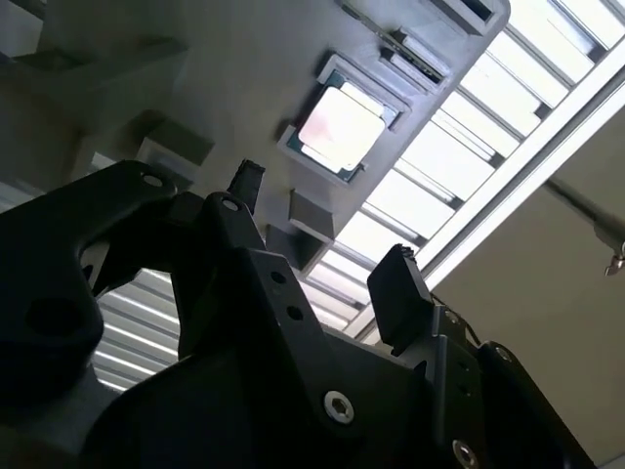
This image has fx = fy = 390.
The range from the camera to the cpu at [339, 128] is 231 mm.
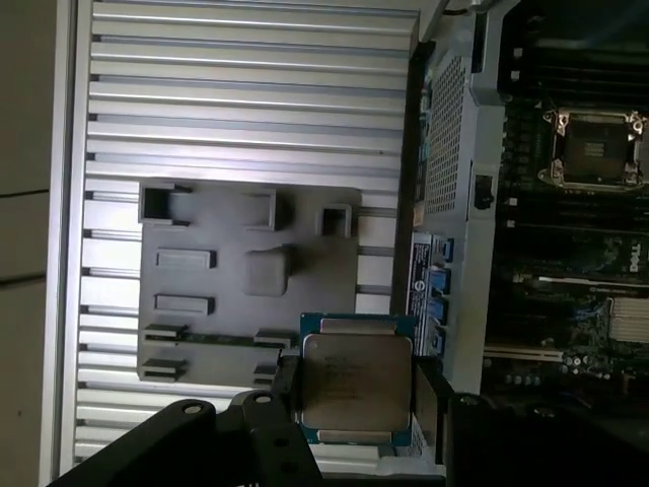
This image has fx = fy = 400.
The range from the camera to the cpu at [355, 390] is 156 mm.
